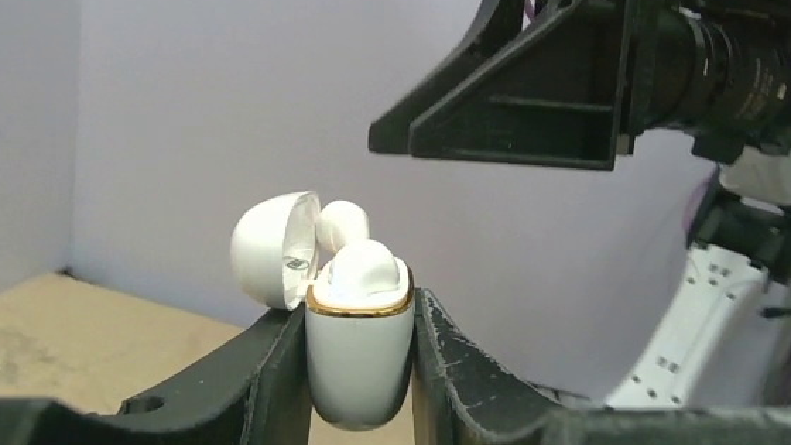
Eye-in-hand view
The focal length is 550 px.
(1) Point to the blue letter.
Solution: not found
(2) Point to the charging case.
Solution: (353, 360)
